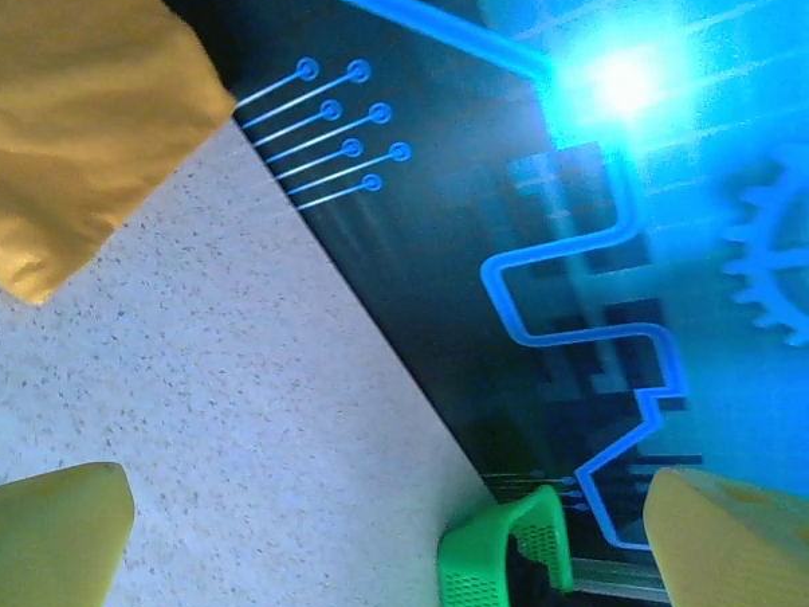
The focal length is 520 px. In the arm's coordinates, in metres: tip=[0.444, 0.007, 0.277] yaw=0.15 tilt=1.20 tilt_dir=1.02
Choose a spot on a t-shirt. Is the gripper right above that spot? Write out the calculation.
T-shirt: at (58, 114)
Spot straight below the gripper: left of the picture
Gap right in the picture ≈ 0.024 m
Gap up in the picture ≈ 0.192 m
Picture right, in the arm's axes = (cos(yaw), sin(yaw)) = (cos(0.15), sin(0.15)) = (0.989, 0.149)
Picture up, in the arm's axes = (-sin(yaw), cos(yaw)) = (-0.149, 0.989)
Move = gap right · picture right + gap up · picture up = 0.024 · (0.989, 0.149) + 0.192 · (-0.149, 0.989) = (-0.005, 0.193) m
Goal = tip + move = (0.444, 0.007) + (-0.005, 0.193) = (0.439, 0.200) m
Length of the move = √((-0.005)² + 0.193²) = 0.193 m
Lined up (within 0.02 m)? 0.193 ≥ 0.02, so no
